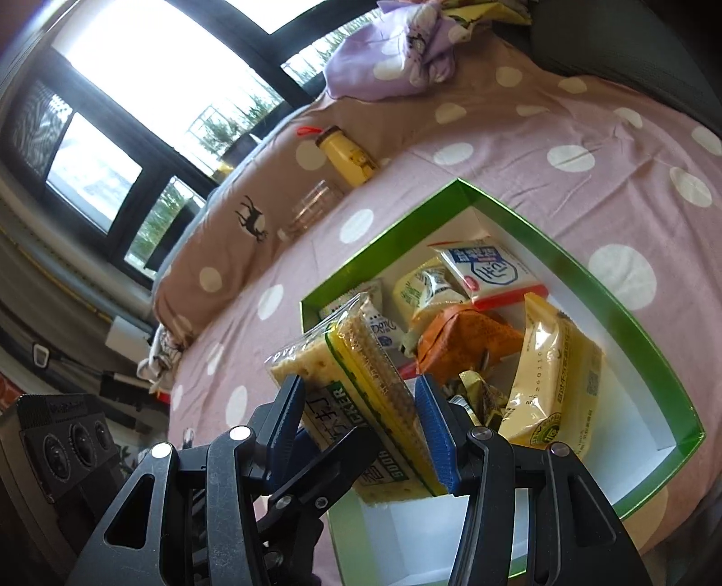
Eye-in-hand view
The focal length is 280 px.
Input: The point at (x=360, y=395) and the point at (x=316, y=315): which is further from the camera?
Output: Of the point at (x=360, y=395) and the point at (x=316, y=315), the camera is farther from the point at (x=316, y=315).
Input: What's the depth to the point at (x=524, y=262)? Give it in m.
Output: From where the picture was taken, the point at (x=524, y=262) is about 0.214 m away.
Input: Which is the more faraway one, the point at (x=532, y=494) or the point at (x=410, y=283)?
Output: Seen from the camera, of the point at (x=532, y=494) and the point at (x=410, y=283) the further one is the point at (x=410, y=283).
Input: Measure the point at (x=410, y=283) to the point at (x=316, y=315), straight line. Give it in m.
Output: Measured in 3D, the distance from the point at (x=410, y=283) to the point at (x=316, y=315) is 0.104 m.
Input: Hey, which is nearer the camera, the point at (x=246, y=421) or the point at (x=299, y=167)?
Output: Comparing the point at (x=246, y=421) with the point at (x=299, y=167), the nearer to the camera is the point at (x=246, y=421).
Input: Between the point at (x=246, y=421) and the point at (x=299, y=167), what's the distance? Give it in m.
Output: The distance of the point at (x=246, y=421) from the point at (x=299, y=167) is about 0.516 m.
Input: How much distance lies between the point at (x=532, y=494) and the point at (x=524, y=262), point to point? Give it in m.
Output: Taking depth into account, the point at (x=532, y=494) and the point at (x=524, y=262) are 0.206 m apart.
